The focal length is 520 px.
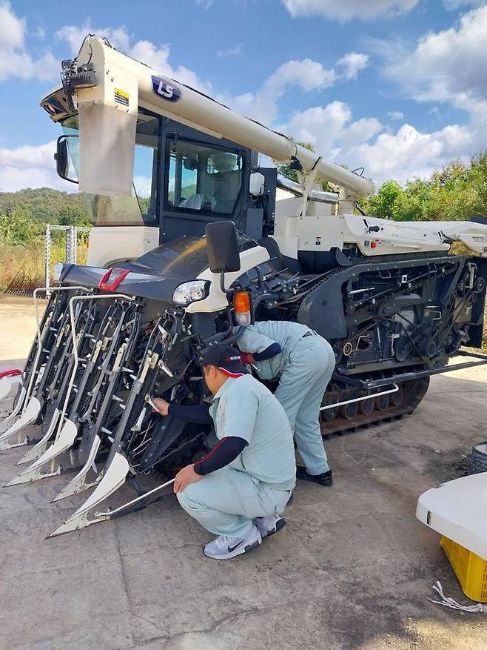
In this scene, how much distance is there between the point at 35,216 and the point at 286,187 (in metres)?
53.0

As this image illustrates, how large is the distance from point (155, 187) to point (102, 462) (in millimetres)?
2322

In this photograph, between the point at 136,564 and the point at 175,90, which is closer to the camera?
the point at 136,564

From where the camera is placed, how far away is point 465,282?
19.9 feet

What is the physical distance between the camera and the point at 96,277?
162 inches

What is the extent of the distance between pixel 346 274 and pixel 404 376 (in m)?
1.40

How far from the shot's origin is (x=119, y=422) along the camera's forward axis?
3.54 meters

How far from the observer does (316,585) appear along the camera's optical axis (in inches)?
111

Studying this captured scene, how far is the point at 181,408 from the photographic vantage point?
3.33 metres

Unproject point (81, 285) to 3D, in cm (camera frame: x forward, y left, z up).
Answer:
(431, 135, 33)

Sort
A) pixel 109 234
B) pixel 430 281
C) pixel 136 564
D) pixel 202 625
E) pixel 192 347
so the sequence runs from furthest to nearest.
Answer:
1. pixel 430 281
2. pixel 109 234
3. pixel 192 347
4. pixel 136 564
5. pixel 202 625

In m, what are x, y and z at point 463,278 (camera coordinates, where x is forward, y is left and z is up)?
(6.06, -2.58, 0.55)

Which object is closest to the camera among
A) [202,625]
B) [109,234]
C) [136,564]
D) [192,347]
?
[202,625]

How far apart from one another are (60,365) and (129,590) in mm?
2075

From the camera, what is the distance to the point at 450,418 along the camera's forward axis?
6.08 m

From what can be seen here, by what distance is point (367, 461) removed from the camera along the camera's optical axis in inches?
182

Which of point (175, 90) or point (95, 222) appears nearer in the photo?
point (175, 90)

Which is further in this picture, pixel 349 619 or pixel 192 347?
pixel 192 347

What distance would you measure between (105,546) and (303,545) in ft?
3.95

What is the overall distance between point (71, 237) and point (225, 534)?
20.4 feet

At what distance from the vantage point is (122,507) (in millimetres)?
3166

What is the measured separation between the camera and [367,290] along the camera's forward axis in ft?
16.4

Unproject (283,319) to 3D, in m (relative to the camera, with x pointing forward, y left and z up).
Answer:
(4.52, -0.35, 0.05)
